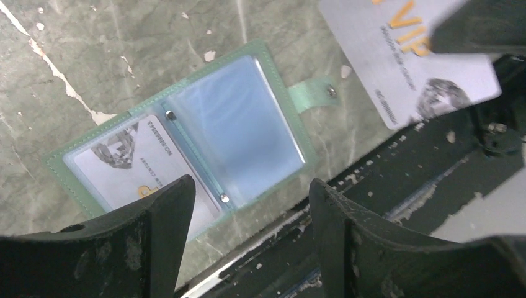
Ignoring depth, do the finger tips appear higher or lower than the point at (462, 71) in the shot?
lower
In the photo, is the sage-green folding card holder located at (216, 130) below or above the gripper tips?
above
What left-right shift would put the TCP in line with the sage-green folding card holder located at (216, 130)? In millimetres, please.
left: 26 mm
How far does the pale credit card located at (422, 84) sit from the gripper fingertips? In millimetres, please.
104 mm
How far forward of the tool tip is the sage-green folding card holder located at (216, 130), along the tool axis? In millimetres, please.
45 mm
